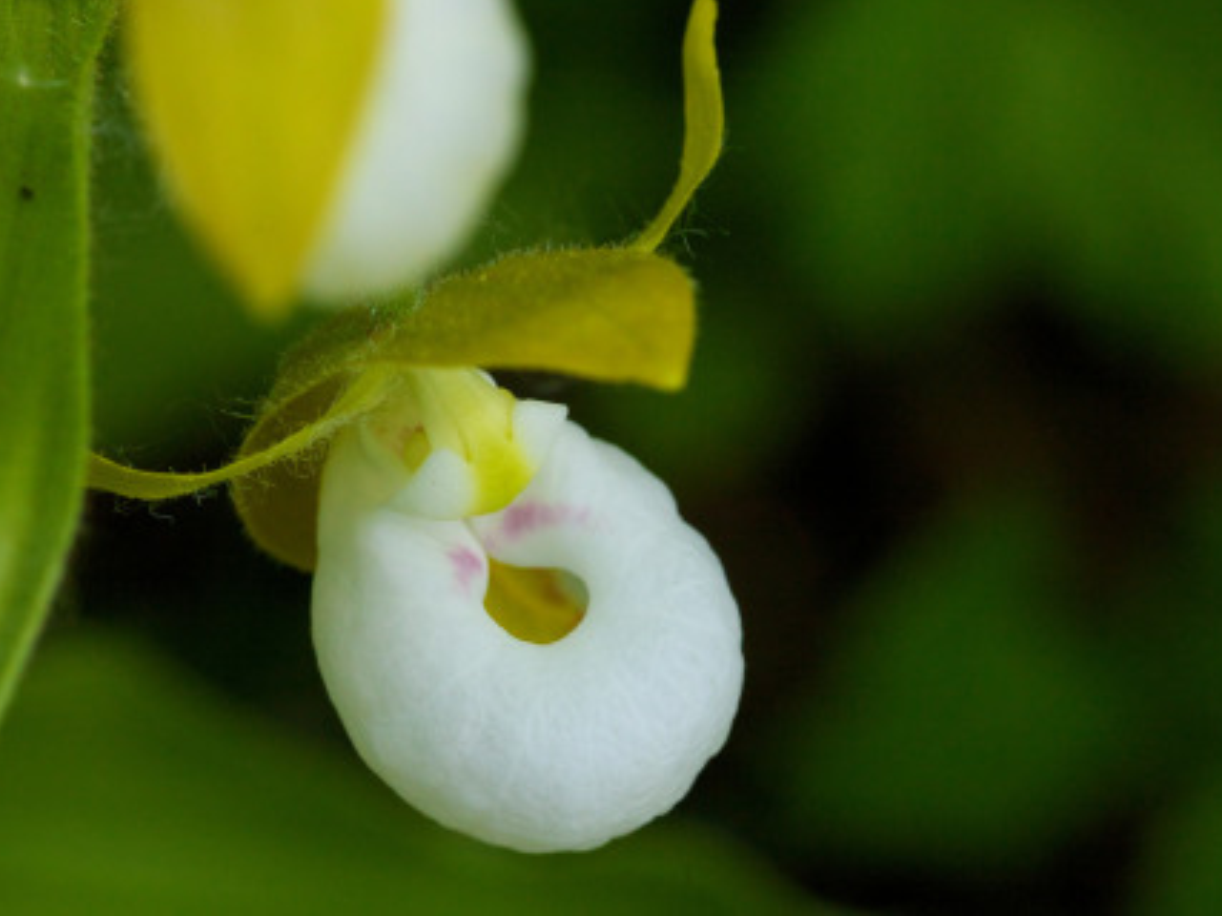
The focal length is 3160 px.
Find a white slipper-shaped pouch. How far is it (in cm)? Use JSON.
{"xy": [507, 688], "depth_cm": 12.3}
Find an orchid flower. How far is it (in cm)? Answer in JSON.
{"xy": [502, 536], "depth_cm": 13.1}
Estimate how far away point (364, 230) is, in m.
0.099
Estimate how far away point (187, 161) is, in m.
0.097
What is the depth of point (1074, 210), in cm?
19.6
